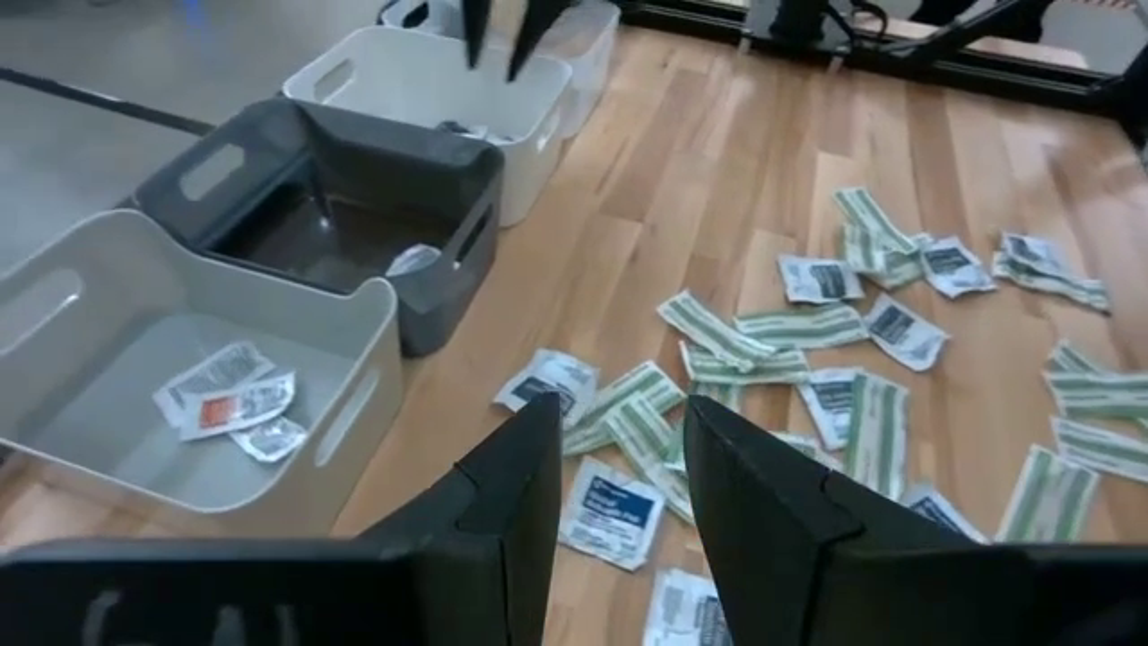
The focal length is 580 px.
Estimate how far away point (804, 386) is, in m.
0.370
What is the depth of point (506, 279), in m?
0.422
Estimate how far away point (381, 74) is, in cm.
51.6
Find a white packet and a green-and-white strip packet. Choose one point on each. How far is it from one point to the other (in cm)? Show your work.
White packet: at (612, 514), depth ≈ 30.8 cm
Green-and-white strip packet: at (1053, 490), depth ≈ 33.2 cm
Gap in the image plane ≈ 25.7 cm
Depth gap = 33.2 − 30.8 = 2.4 cm
Total distance = √(gap in the image plane² + depth gap²) = √(25.7² + 2.4²) = 25.8 cm
